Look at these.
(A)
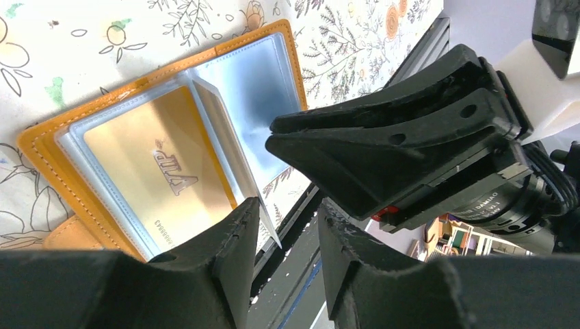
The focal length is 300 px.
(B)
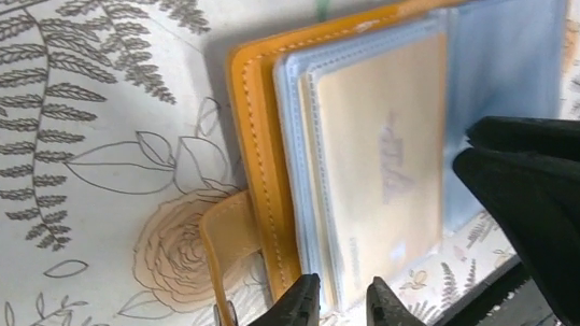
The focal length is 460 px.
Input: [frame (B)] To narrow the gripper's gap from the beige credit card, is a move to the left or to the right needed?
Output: Right.
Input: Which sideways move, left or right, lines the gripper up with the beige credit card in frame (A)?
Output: Left.
